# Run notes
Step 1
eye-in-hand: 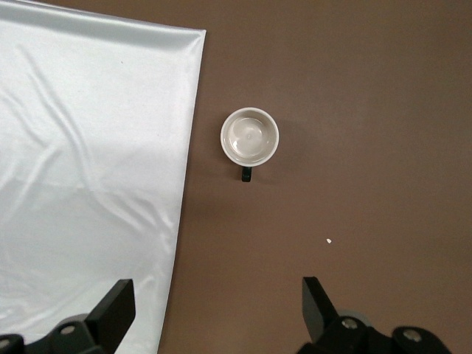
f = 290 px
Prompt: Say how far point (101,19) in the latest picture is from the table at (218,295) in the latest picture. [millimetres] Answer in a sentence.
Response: Point (101,19) in the latest picture and the table at (218,295) in the latest picture are 585 mm apart.

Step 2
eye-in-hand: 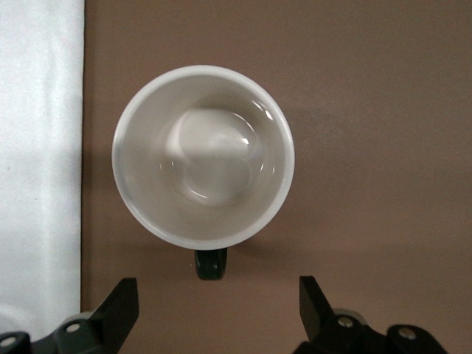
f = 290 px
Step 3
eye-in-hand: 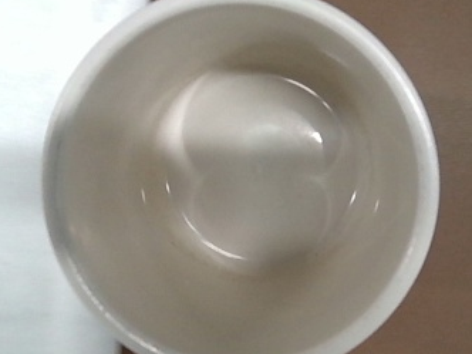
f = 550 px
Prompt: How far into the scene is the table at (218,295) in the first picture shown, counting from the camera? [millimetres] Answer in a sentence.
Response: The table at (218,295) in the first picture shown has a depth from the camera of 598 mm.

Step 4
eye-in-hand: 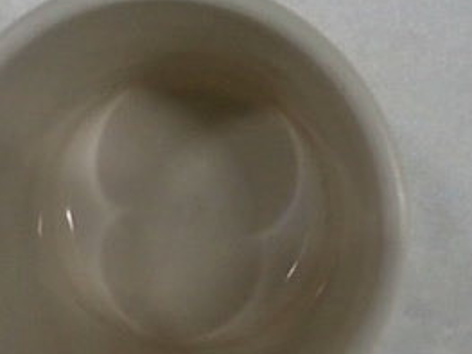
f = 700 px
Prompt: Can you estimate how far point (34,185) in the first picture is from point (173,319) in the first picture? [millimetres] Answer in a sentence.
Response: The direct distance between point (173,319) in the first picture and point (34,185) in the first picture works out to 402 mm.

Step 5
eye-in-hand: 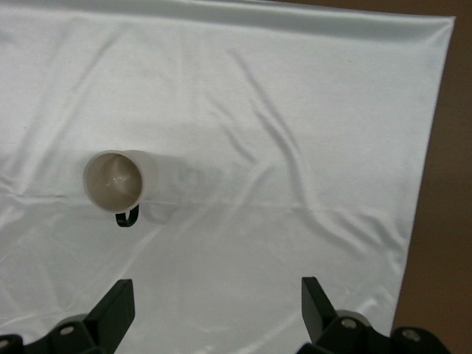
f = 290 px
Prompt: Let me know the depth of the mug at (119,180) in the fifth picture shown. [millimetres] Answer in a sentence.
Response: Measured from the camera, the mug at (119,180) in the fifth picture shown is 506 mm away.

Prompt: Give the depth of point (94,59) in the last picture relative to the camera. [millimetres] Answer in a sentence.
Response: The camera is separated from point (94,59) in the last picture by 479 mm.

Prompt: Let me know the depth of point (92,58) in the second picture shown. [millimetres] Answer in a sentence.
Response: Judging by eye, point (92,58) in the second picture shown is 227 mm from the camera.

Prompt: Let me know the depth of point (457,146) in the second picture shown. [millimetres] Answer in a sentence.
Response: Point (457,146) in the second picture shown sits 225 mm from the camera.

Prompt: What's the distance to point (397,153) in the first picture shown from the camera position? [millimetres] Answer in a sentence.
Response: Along the camera's viewing axis, point (397,153) in the first picture shown is 543 mm out.

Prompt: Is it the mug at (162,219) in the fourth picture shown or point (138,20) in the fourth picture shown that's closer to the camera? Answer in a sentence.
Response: For the mug at (162,219) in the fourth picture shown versus point (138,20) in the fourth picture shown, closer to the camera is point (138,20) in the fourth picture shown.

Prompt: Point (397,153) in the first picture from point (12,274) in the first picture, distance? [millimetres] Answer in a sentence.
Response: The vector from point (397,153) in the first picture to point (12,274) in the first picture has a length of 829 mm.

